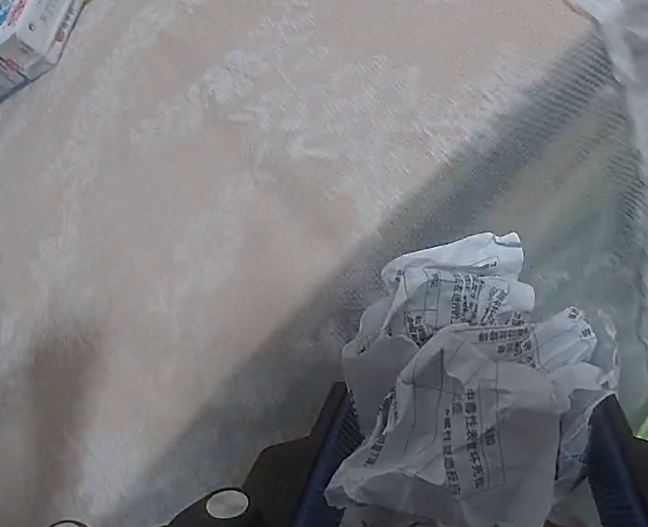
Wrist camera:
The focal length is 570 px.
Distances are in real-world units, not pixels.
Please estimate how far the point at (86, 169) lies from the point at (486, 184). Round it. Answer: 8 in.
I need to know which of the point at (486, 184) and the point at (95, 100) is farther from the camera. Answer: The point at (95, 100).
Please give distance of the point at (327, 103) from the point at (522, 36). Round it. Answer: 3 in.
